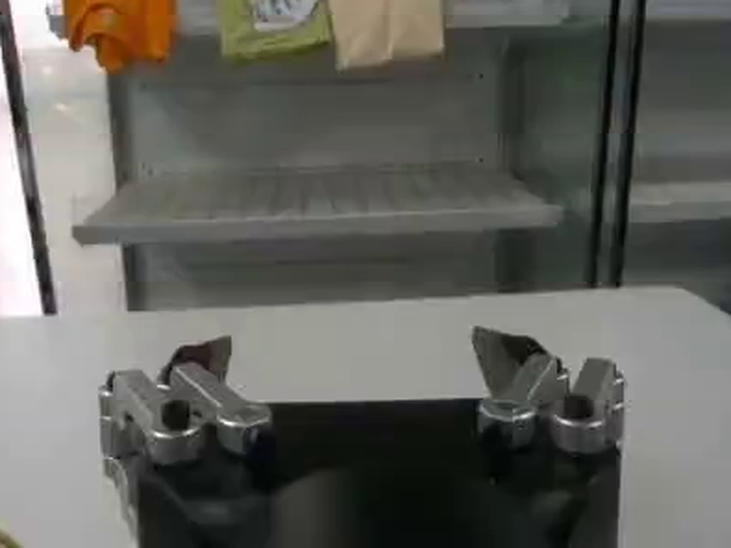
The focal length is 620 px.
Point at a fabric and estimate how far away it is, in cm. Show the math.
Position in the image: (119, 4)
Endpoints: (67, 22), (174, 22)
Size in pixels = 174 − 67 = 107 px
True size ≈ 18.0 cm
Distance from the camera = focal length × true size / size in pixels = 620 × 18.0 / 107 = 104.3 cm
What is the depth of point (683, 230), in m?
1.507
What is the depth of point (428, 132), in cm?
146.3
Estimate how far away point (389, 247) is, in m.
1.499
